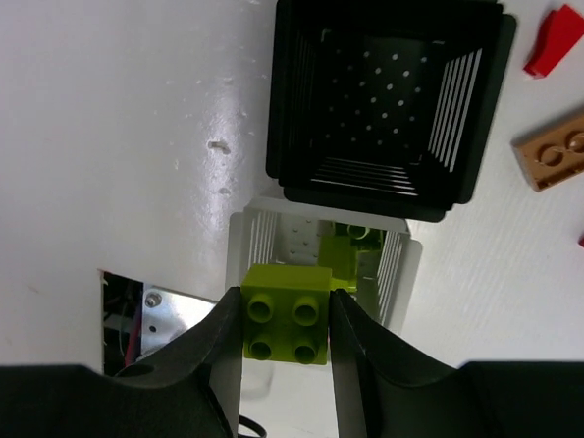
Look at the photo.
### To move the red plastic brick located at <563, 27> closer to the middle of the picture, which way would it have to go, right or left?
left

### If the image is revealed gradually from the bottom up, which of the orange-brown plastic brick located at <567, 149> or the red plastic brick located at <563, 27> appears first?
the orange-brown plastic brick

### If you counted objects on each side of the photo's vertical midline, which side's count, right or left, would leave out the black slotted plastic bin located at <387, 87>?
left

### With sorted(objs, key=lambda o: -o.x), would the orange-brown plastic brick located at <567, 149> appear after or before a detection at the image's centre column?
before

